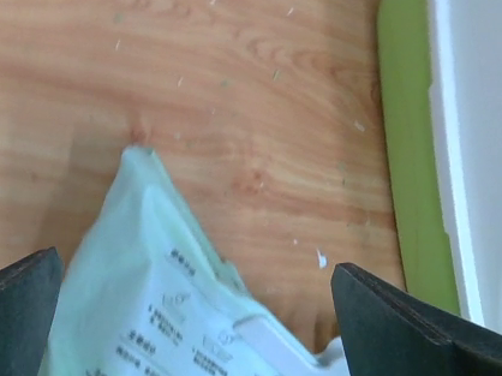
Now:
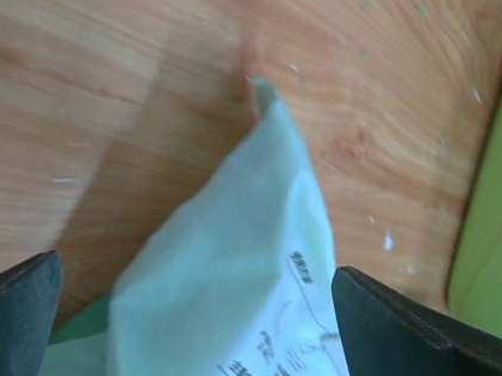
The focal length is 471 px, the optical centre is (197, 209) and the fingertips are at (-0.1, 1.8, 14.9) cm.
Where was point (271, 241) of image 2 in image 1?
[137, 238]
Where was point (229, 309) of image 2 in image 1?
[125, 295]
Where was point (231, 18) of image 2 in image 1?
[117, 114]
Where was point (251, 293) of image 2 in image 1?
[134, 278]
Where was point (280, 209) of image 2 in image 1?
[138, 216]
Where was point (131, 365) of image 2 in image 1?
[61, 346]
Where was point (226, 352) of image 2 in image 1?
[124, 325]
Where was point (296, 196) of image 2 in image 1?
[151, 206]
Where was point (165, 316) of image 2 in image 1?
[82, 309]
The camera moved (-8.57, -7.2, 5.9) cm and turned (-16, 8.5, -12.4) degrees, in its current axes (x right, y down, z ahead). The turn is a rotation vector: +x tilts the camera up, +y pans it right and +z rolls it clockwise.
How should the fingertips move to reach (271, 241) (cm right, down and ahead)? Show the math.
Same point in image 1: (137, 238)
Lens distortion: small
Corrected for the turn = (137, 238) rotated by (16, -8.5, 12.4) degrees = (71, 82)
Parallax in x = 71 − 271 = -200 px
Pixels from centre = 71 − 197 = -126 px
Depth = (focal length × move right − pixels from centre × move ahead) / parallax = (471 × (-8.57) − (-126) × 5.9) / (-200) = (-4036.47 − (-743.4)) / (-200) = -3293.07 / (-200) = 16.5 cm
Right of the camera = (x − centre x) × depth / focal length = (271 − 197) × 16.5 / 471 = 2.6 cm
Down from the camera = (y − centre y) × depth / focal length = (241 − 209) × 16.5 / 471 = 1.1 cm
Offset = (right, down, depth) − fingertips = (2.6, 1.1, 16.5) − (-0.1, 1.8, 14.9) = (2.7, -0.7, 1.6) cm
Would the fingertips close on that exact spot? no
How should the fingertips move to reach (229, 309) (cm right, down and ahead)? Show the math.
Same point in image 1: (125, 295)
Lens distortion: small
Corrected for the turn = (125, 295) rotated by (16, -8.5, 12.4) degrees = (49, 138)
Parallax in x = 49 − 229 = -180 px
Pixels from centre = 49 − 197 = -148 px
Depth = (focal length × move right − pixels from centre × move ahead) / parallax = (471 × (-8.57) − (-148) × 5.9) / (-180) = (-4036.47 − (-873.2)) / (-180) = -3163.27 / (-180) = 17.6 cm
Right of the camera = (x − centre x) × depth / focal length = (229 − 197) × 17.6 / 471 = 1.2 cm
Down from the camera = (y − centre y) × depth / focal length = (309 − 209) × 17.6 / 471 = 3.7 cm
Offset = (right, down, depth) − fingertips = (1.2, 3.7, 17.6) − (-0.1, 1.8, 14.9) = (1.3, 1.9, 2.7) cm
Would the fingertips close on that exact spot? no
